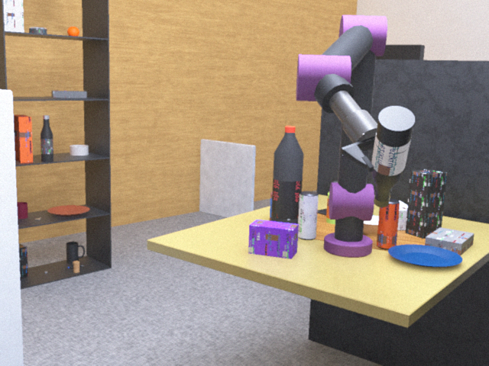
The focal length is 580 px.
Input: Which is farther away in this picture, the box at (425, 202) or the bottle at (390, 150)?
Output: Ranking the box at (425, 202) and the bottle at (390, 150) by depth, the farther comes out as the box.
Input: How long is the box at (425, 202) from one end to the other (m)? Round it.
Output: In the real world, the longest dimension of the box at (425, 202) is about 0.2 m.
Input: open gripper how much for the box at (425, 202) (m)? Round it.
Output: The box at (425, 202) is roughly 0.1 m across.
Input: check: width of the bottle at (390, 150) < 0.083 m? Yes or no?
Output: Yes
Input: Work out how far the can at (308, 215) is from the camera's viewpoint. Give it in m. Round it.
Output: The camera sees the can at (308, 215) at a depth of 1.6 m.
